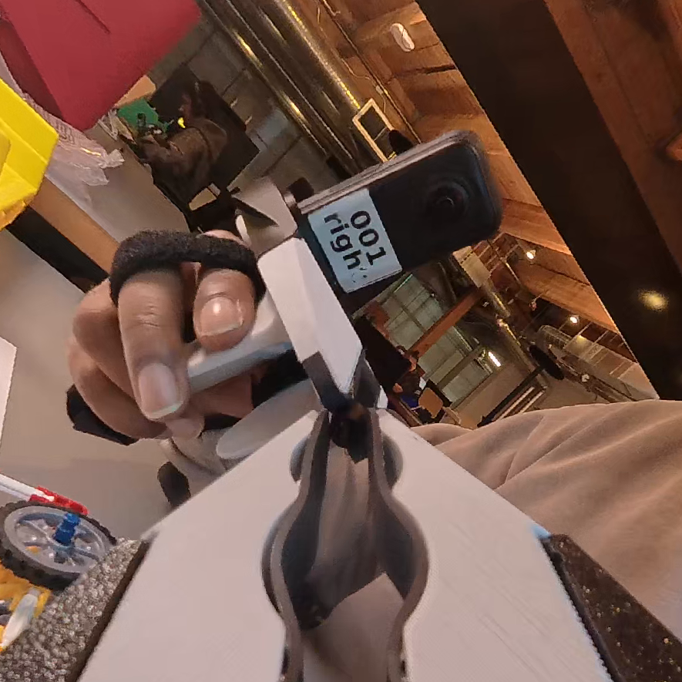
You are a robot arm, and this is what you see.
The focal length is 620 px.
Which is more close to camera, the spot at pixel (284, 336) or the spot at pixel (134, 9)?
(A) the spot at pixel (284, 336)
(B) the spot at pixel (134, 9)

A

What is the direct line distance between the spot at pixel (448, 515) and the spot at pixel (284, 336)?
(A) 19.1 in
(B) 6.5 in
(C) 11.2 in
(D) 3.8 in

D

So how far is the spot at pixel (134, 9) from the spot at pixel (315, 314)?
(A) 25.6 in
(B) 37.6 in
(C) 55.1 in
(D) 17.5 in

B

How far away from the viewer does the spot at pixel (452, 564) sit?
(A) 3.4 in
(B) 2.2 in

A

